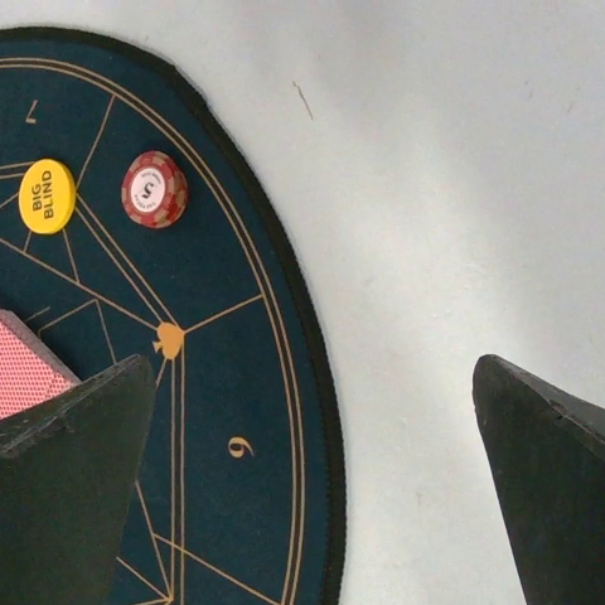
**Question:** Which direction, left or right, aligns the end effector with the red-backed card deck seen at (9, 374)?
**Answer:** Left

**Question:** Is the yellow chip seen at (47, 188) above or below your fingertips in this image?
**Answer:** Above

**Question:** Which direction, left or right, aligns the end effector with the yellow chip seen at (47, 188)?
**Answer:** Left

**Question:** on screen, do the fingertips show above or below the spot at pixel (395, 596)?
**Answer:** Above

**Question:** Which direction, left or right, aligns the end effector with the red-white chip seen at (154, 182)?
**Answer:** Left

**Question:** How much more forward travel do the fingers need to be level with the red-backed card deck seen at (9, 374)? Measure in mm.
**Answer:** About 111 millimeters

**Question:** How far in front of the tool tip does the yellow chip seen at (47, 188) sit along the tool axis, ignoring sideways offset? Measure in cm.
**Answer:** About 20.9 centimeters

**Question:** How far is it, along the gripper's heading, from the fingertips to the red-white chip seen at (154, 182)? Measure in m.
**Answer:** About 0.174 meters

